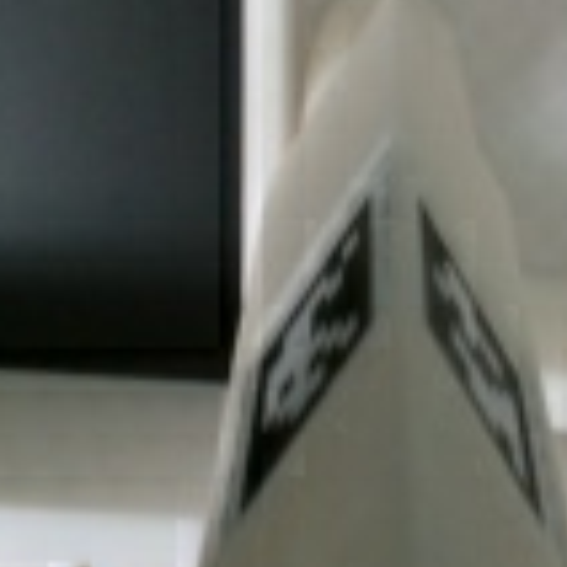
(1) The spot at pixel (82, 564) vs the leg seen at (382, 425): how much deeper into the scene is the first? [meters]
Solution: ~0.097 m.
(2) ok so the spot at pixel (542, 227) and the spot at pixel (419, 232), which one is further away from the camera in this shot
Solution: The spot at pixel (542, 227).
(3) the depth at the spot at pixel (548, 254)? [meters]
Solution: ~0.173 m.
(4) Between the spot at pixel (548, 254) and the leg seen at (382, 425), how far is it? [meters]
Solution: ~0.106 m.
(5) Estimate the distance from the camera to the spot at pixel (457, 270). [meters]
Solution: ~0.105 m.
(6) Say the depth of the spot at pixel (147, 200). [meters]
Solution: ~0.184 m.
(7) Less than 0.3 m from the camera: is that where the spot at pixel (484, 120) is? Reply YES or NO.
Solution: YES.
